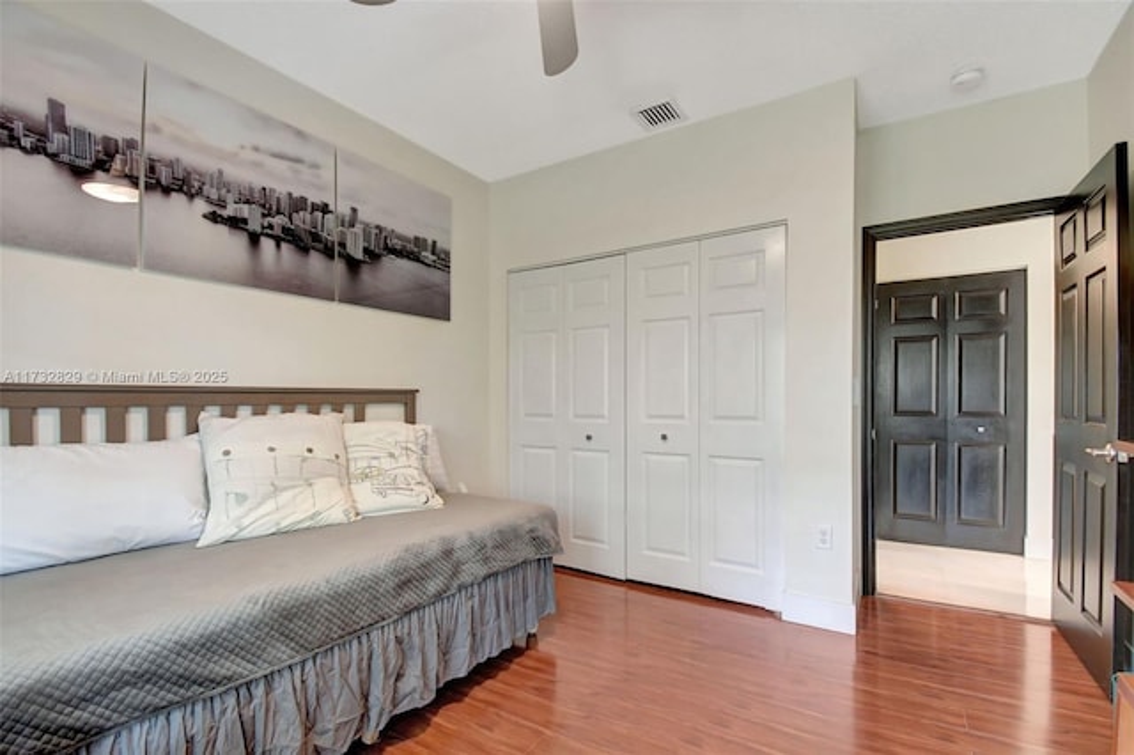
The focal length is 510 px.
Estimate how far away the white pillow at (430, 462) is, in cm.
261.3
